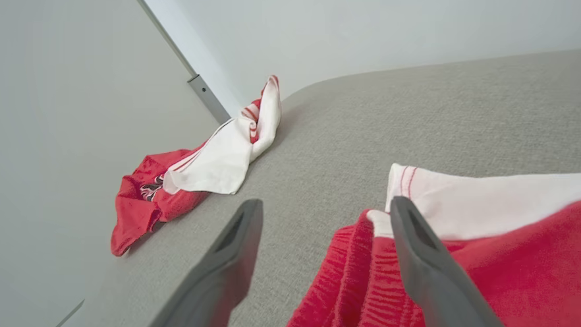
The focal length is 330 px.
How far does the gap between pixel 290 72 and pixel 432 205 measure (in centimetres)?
74.9

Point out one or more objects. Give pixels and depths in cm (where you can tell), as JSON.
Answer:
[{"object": "garment", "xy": [575, 293], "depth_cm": 9.0}, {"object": "smoother white band", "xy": [542, 202]}]

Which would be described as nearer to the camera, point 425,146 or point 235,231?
point 235,231

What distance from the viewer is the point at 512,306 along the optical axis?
99mm

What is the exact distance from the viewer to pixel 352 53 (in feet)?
2.184

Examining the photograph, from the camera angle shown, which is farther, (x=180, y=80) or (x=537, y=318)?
(x=180, y=80)

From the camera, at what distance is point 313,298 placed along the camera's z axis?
147mm

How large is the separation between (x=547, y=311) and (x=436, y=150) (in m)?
0.149

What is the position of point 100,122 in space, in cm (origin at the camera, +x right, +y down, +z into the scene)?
(-50.0, -10.4, 94.7)

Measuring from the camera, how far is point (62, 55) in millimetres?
900

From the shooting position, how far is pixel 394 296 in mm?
118

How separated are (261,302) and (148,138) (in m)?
0.894

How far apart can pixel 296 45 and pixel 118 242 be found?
55.7 cm

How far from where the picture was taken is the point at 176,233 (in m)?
0.372

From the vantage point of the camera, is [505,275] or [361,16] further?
[361,16]

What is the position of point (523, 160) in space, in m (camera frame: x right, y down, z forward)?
(0.141, -0.003, 0.178)

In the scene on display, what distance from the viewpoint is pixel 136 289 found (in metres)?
0.339

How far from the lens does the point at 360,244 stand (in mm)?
147
